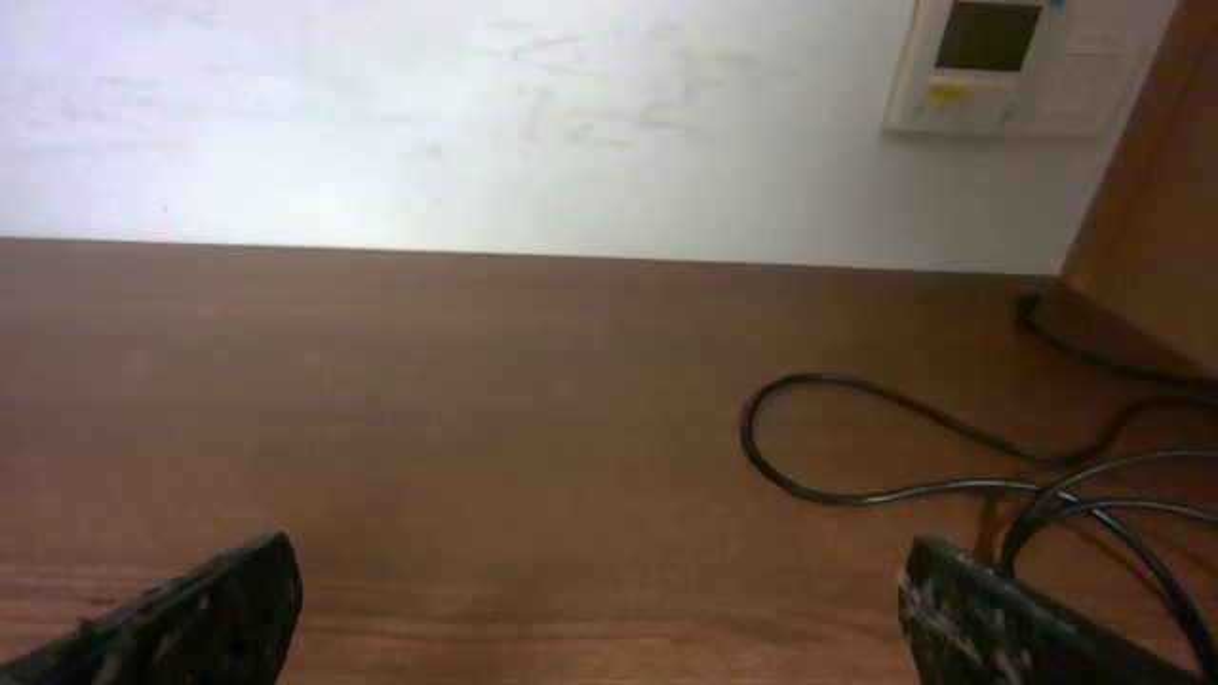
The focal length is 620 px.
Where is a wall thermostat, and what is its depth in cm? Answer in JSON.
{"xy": [1009, 58], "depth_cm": 54.1}
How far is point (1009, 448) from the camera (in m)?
0.392
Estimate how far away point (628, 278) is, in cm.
58.2
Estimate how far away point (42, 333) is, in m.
0.445
